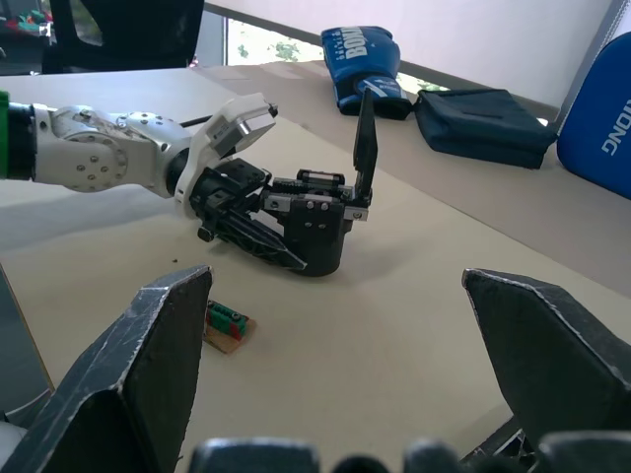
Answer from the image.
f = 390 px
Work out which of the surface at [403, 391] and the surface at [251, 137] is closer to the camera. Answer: the surface at [403, 391]
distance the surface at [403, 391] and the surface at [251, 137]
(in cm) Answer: 19.6 centimetres
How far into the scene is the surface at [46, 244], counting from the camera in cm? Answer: 28.9 centimetres
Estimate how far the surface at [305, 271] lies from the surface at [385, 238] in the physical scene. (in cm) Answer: 9.8 centimetres
